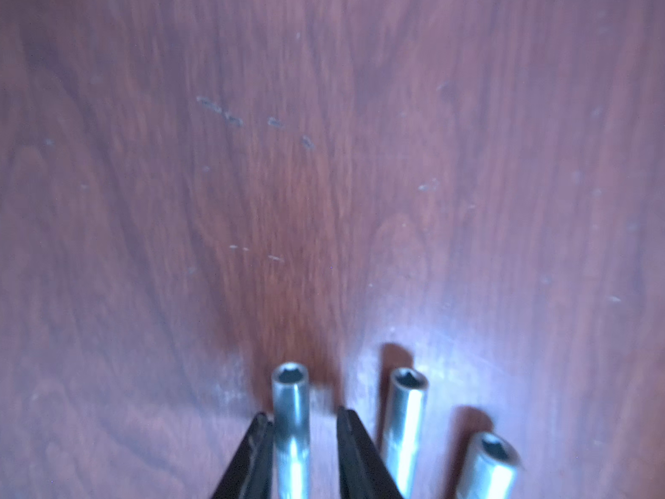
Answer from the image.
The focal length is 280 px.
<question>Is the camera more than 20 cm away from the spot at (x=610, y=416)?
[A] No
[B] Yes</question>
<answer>[A]</answer>
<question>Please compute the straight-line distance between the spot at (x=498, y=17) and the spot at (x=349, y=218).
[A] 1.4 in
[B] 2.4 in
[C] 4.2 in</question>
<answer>[B]</answer>
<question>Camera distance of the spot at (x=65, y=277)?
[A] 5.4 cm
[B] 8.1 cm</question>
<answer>[B]</answer>
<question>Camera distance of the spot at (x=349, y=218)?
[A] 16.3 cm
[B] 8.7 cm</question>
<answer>[B]</answer>
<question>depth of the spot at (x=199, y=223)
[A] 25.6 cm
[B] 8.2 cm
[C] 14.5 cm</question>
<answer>[B]</answer>
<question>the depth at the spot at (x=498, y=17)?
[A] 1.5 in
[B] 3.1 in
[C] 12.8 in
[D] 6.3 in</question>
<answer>[B]</answer>
